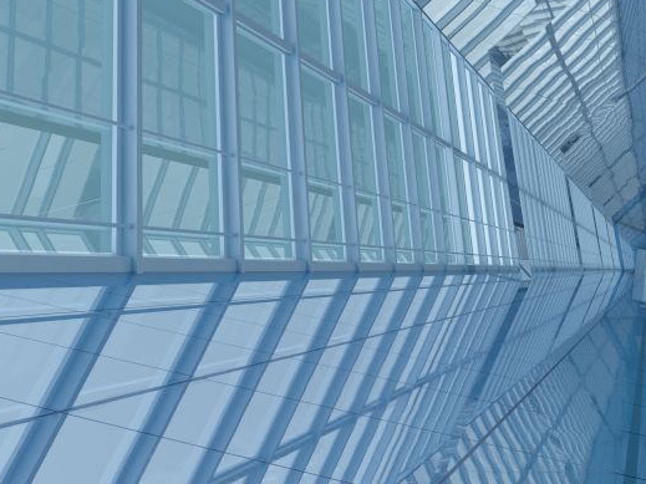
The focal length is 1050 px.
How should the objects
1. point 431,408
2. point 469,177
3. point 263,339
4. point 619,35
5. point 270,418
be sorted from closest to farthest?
point 270,418 < point 431,408 < point 263,339 < point 619,35 < point 469,177

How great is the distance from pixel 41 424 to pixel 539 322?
303 inches

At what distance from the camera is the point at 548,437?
421 cm

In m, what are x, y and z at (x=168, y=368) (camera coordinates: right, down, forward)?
(-0.54, 0.41, 4.25)

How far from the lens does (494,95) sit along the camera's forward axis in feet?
71.4

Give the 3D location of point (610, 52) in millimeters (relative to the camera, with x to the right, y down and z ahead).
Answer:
(4519, -2775, 16529)

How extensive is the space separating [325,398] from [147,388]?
698 mm

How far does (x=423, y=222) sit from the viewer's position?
32.1m

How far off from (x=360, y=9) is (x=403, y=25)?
2297mm

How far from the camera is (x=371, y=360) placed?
5.50 meters

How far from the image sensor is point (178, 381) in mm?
4031

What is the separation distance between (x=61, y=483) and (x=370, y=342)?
12.2 feet

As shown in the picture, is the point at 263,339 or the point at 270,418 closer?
the point at 270,418

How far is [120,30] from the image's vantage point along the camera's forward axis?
800 cm

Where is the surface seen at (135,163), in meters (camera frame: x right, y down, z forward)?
(-1.33, -0.55, 7.93)

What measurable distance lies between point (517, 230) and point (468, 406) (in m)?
17.8

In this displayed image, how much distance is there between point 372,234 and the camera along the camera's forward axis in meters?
29.0

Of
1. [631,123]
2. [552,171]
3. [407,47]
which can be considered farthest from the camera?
[552,171]

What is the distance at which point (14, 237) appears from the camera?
1465 inches

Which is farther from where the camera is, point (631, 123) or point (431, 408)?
point (631, 123)

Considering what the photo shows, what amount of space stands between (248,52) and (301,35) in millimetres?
1655

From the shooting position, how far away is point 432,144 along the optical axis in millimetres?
19540

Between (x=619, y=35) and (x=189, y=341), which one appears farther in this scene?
(x=619, y=35)
